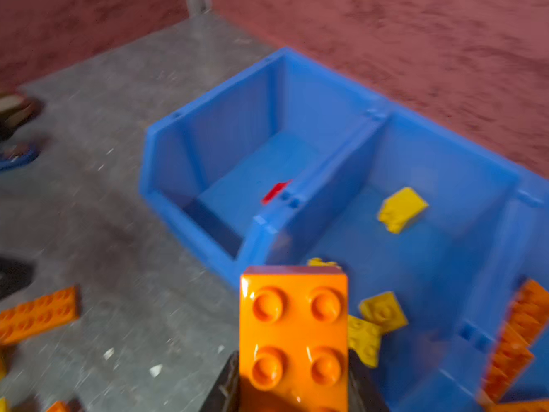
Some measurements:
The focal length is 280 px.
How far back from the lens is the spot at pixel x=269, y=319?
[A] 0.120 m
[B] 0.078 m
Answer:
B
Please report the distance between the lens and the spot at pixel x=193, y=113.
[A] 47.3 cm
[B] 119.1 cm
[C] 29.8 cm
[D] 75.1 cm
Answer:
C
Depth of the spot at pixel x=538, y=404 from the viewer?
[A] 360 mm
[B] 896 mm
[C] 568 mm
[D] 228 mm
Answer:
D
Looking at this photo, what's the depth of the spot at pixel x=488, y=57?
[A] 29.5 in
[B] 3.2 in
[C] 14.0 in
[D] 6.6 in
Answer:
C
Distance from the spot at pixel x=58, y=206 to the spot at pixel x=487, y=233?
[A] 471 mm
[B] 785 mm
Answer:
A
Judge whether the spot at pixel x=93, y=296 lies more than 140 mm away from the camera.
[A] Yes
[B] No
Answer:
A
